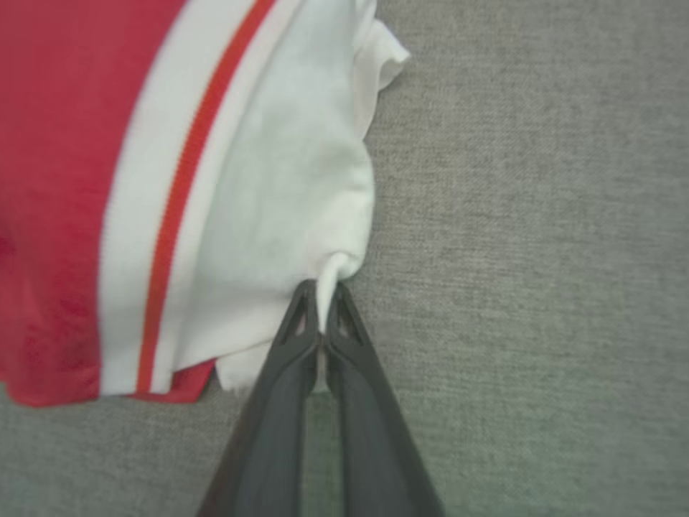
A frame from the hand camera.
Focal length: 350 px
How far is the spot at pixel [338, 283] from me, looking through this camera?
[1] 9.1cm
[2] 15.3cm

[1] 9.1cm

Where along the depth axis is the spot at pixel [498, 430], counting from the camera?
[1] 5.9cm
[2] 8.9cm

[2] 8.9cm

distance from the spot at pixel [457, 94] to the spot at pixel [400, 162]?
[1] 4.7cm
[2] 2.9cm
[3] 7.8cm
[4] 12.7cm

[2] 2.9cm

distance camera the spot at pixel [457, 94]
[1] 33.2cm
[2] 19.1cm
[3] 10.9cm

[3] 10.9cm

